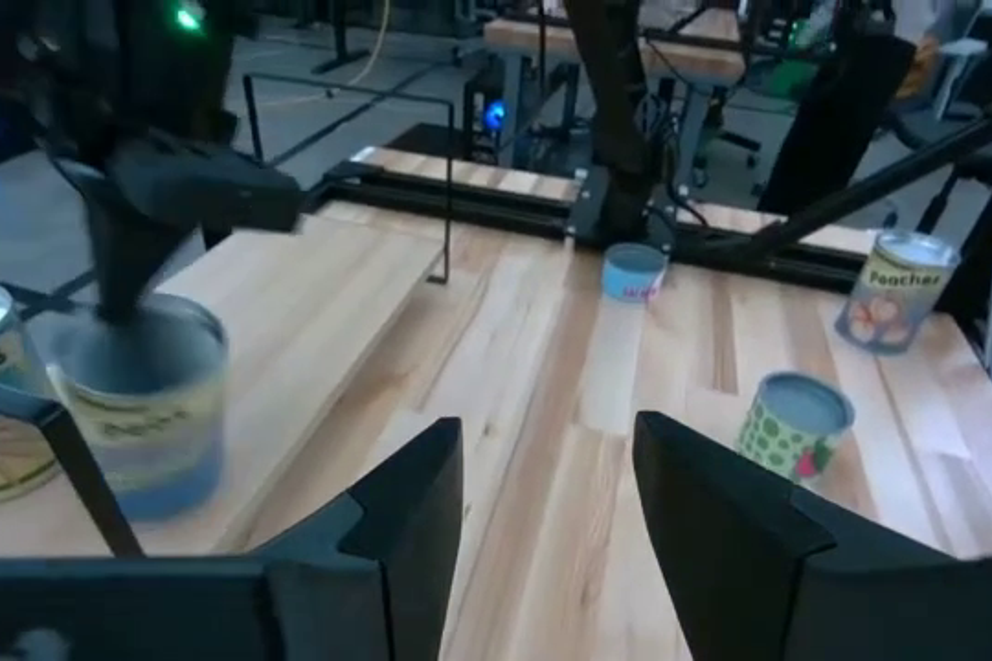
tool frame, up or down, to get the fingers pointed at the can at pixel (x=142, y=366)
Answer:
down
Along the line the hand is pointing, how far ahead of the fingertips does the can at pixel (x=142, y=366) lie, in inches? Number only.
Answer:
5.8
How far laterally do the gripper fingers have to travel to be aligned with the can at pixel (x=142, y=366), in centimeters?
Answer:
left 16.8
